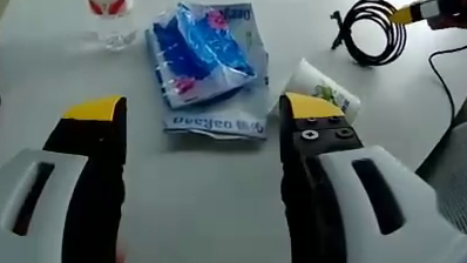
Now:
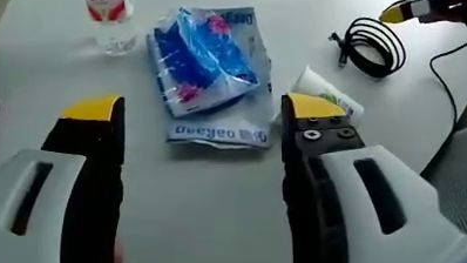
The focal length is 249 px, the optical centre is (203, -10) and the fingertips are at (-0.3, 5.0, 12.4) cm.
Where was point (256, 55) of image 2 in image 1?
[253, 49]
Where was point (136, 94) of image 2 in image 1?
[135, 87]
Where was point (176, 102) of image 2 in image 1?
[174, 94]
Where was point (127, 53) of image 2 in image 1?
[127, 47]
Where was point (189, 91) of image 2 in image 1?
[187, 83]
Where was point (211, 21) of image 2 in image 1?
[209, 17]
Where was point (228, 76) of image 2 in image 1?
[225, 68]
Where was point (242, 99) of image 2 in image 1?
[239, 91]
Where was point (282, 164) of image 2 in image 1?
[280, 164]
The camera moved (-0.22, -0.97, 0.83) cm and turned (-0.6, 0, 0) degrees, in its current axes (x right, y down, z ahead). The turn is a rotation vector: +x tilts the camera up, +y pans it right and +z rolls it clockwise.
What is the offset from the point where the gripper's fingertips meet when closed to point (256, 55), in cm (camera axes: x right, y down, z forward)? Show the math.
Match in image 1: (253, 49)
Lens distortion: small
Corrected for the turn = (253, 49) rotated by (0.6, 0, 0) degrees = (253, 46)
Disparity in y = 46 - 55 = -9 px, too small to triangulate
Depth: about 31.0 cm
Right of the camera: about 6.8 cm
Down from the camera: about 8.5 cm
From the fingertips = (right, down, depth) - fingertips = (6.8, 8.5, 31.0) - (-0.3, 5.0, 12.4) = (7.1, 3.5, 18.6) cm
Between the fingers? no
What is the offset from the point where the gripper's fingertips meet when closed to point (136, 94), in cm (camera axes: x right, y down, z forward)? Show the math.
Match in image 1: (135, 87)
Lens distortion: too large to triangulate
Depth: about 26.0 cm
Right of the camera: about -7.7 cm
Down from the camera: about 11.9 cm
From the fingertips = (right, down, depth) - fingertips = (-7.7, 11.9, 26.0) - (-0.3, 5.0, 12.4) = (-7.4, 6.9, 13.6) cm
Between the fingers? no
